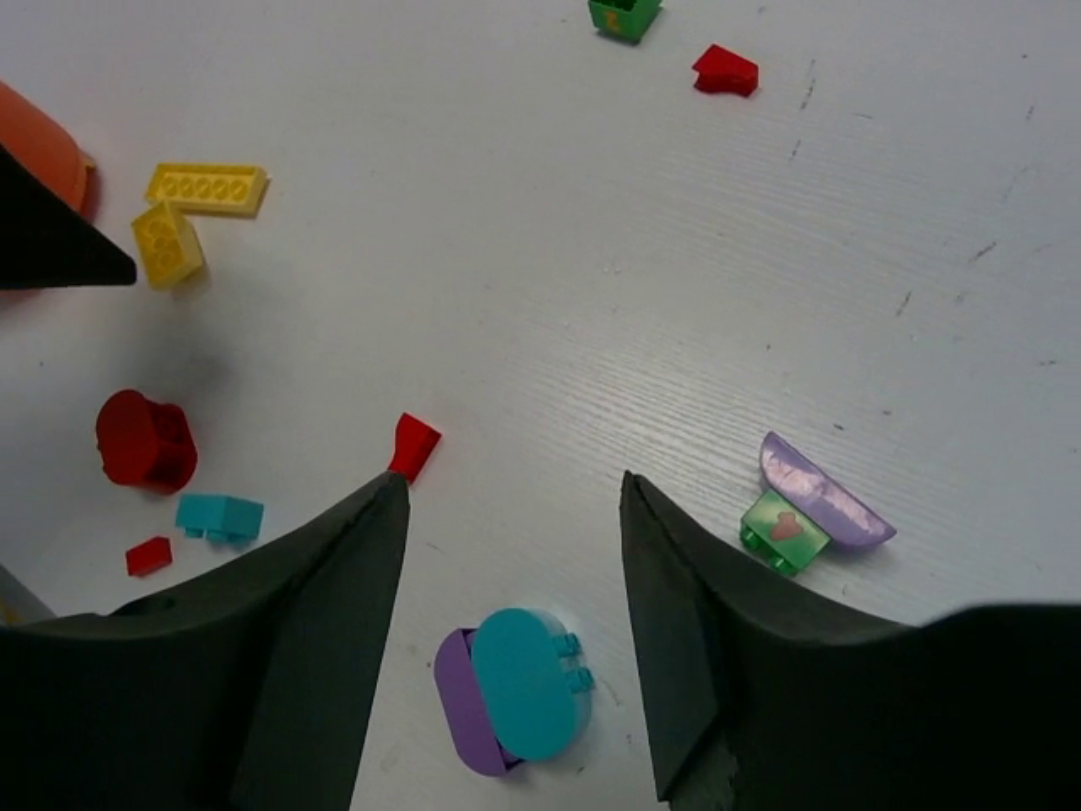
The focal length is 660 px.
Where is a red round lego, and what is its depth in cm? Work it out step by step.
Location: (144, 435)
Endpoints: (96, 430), (197, 453)
Apparent span = √((197 − 96)² + (453 − 430)²) = 104 px
Real span ≈ 5.9 cm
Depth = focal length × real span / apparent span = 660 × 5.9 / 104 = 37.4 cm
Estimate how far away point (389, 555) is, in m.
0.134
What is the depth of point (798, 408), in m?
0.316
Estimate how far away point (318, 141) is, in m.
0.459
